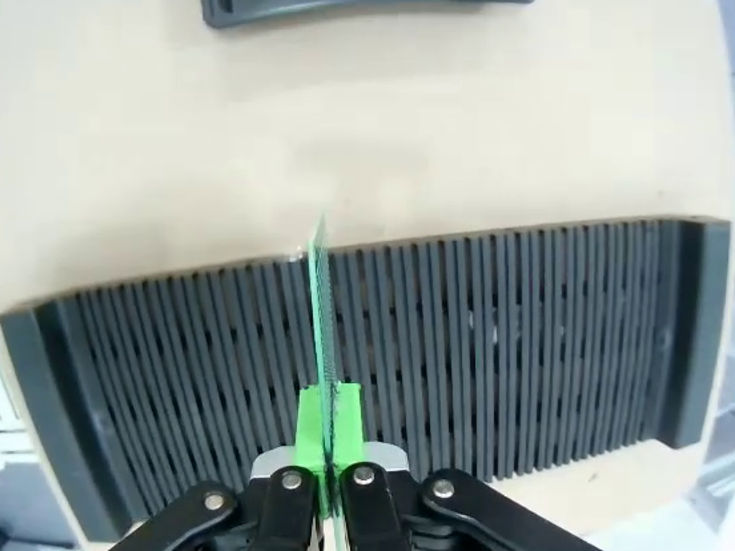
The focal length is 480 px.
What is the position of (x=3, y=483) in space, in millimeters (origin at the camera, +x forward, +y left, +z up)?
(1256, 1302, -733)

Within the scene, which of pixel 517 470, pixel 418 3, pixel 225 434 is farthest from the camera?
pixel 517 470

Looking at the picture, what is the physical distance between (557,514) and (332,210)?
325 mm

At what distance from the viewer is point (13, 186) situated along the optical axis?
0.262 m

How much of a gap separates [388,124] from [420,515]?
0.767 ft

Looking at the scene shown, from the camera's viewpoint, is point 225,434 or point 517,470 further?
point 517,470

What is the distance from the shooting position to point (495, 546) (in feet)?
0.274

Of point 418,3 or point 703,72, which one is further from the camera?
point 703,72

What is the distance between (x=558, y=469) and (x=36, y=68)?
49.4 centimetres

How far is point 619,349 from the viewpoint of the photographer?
1.028 ft

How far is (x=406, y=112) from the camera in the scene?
280 mm

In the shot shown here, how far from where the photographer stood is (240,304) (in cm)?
27.4

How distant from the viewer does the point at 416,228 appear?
11.68 inches

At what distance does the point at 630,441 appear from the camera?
336 mm

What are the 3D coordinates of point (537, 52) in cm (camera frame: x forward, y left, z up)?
(27.8, -11.0, 14.5)

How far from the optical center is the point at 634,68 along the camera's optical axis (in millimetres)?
286

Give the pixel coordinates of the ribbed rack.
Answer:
(529,337)

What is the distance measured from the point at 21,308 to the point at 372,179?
0.231 metres

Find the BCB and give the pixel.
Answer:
(321, 296)
